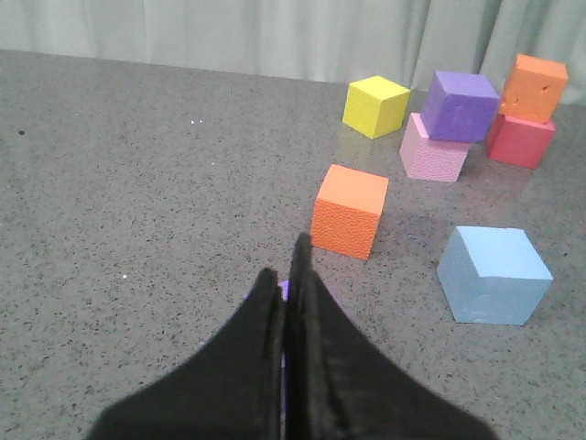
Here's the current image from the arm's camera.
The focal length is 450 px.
the purple cube at (461, 107) grip opening:
78 mm
